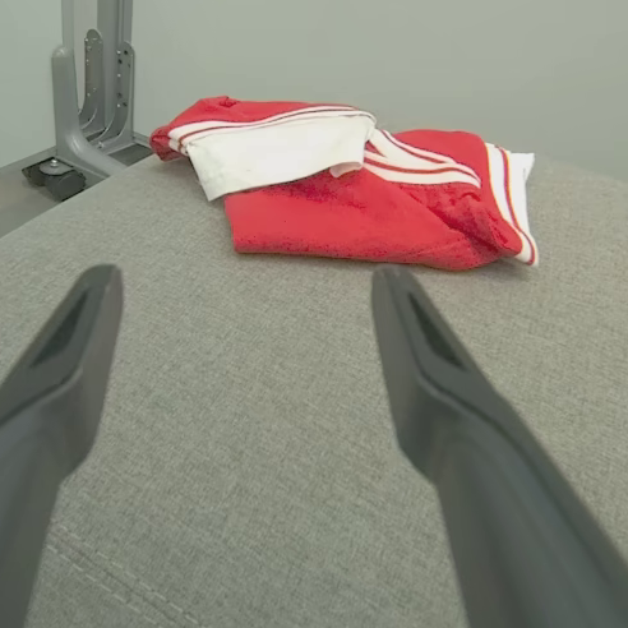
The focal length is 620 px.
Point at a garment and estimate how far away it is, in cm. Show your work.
Position in the image: (342, 190)
Opposite edges: (197, 171), (525, 197)
Apparent span = √((525 - 197)² + (197 - 171)²) = 329 px
True span ≈ 20.4 cm
Distance from the camera = focal length × true span / apparent span = 620 × 20.4 / 329 = 38.4 cm
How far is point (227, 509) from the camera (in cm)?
23.5
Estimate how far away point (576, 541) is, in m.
0.060
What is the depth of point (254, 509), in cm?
23.5
